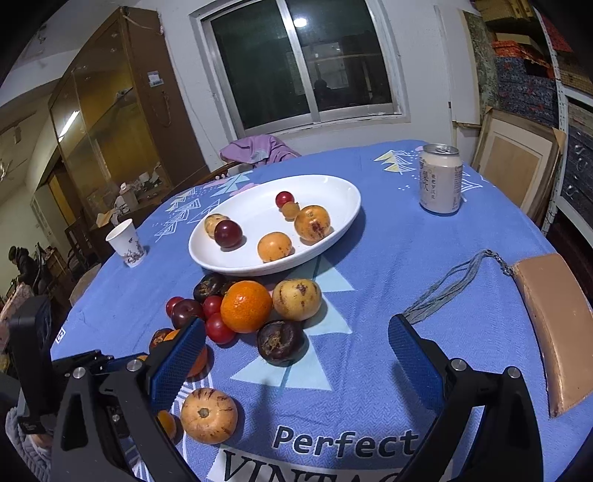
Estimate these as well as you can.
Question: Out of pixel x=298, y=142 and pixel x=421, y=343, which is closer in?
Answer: Pixel x=421, y=343.

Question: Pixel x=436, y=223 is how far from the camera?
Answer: 26.4 cm.

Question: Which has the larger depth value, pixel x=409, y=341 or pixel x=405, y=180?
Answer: Pixel x=405, y=180.

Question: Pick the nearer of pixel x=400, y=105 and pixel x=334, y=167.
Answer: Pixel x=334, y=167.

